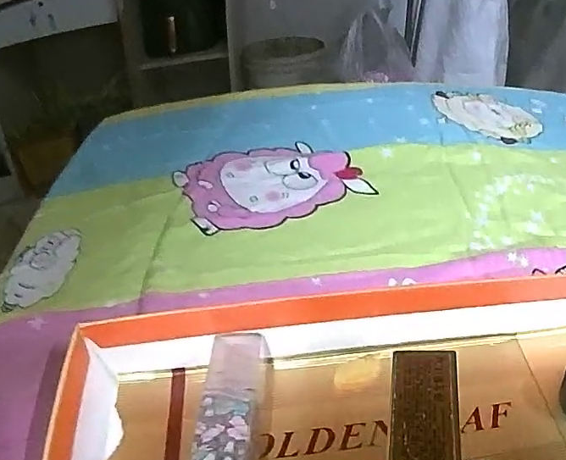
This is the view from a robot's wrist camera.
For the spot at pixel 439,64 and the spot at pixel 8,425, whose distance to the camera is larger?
It would be the spot at pixel 439,64.
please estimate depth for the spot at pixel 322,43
That's 185.3 centimetres.
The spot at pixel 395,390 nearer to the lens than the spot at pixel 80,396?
Yes.
